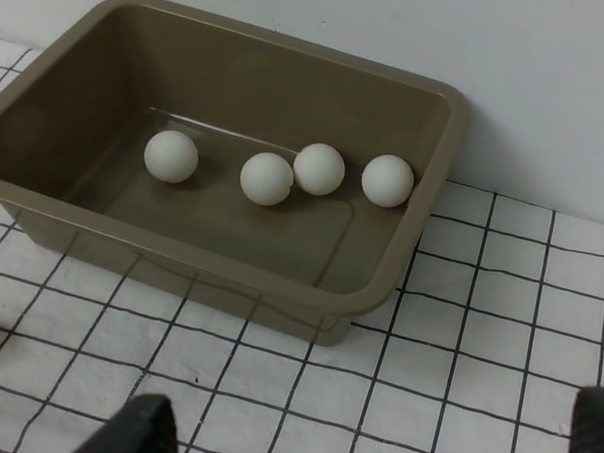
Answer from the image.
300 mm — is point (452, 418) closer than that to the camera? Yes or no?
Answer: no
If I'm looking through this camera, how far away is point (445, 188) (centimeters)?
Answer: about 66.5 cm
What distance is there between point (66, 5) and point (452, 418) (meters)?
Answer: about 0.470 m
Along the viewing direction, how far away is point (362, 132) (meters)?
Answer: about 0.653 m
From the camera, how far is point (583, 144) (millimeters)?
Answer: about 599 mm
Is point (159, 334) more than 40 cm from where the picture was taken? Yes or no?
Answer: yes
